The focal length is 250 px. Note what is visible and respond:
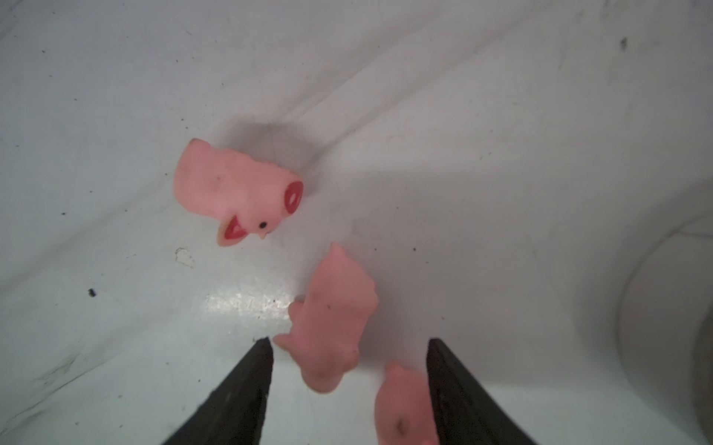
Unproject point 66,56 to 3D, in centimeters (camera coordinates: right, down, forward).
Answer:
(-12.7, -6.5, 11.2)

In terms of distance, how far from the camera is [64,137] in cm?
11.6

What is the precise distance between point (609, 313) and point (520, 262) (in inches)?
1.61

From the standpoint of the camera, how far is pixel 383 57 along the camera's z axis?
0.332 feet

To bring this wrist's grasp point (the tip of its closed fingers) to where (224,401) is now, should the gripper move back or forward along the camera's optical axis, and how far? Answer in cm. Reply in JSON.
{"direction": "back", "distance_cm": 3.0}

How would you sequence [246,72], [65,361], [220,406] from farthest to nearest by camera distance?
[65,361] > [246,72] > [220,406]

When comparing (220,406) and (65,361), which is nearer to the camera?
(220,406)

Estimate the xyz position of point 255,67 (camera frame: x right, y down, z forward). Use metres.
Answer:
(-0.039, -0.057, 0.106)

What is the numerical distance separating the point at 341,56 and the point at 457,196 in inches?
2.85

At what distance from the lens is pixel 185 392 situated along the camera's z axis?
0.403 ft

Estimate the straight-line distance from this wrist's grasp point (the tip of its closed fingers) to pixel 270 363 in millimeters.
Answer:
29

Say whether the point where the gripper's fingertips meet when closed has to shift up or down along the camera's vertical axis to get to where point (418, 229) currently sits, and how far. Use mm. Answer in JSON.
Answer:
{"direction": "up", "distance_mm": 43}

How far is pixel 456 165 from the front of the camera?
103mm

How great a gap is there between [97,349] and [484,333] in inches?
7.33

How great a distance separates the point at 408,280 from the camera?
109 millimetres

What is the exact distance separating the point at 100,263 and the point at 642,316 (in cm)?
23.5

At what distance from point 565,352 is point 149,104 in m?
0.208

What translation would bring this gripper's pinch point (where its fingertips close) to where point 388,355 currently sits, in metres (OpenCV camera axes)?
(0.020, 0.011, 0.019)

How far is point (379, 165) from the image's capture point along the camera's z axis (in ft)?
0.345

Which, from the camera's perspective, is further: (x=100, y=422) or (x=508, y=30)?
(x=100, y=422)

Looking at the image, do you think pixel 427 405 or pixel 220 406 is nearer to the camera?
pixel 220 406

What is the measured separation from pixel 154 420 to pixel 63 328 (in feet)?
0.207

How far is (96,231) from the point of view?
4.66 inches

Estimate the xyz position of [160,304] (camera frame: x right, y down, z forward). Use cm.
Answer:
(-9.0, 4.2, 11.9)

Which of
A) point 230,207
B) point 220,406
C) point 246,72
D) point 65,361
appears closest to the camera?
point 220,406

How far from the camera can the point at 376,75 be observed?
0.102 metres

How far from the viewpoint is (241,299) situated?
0.116 meters
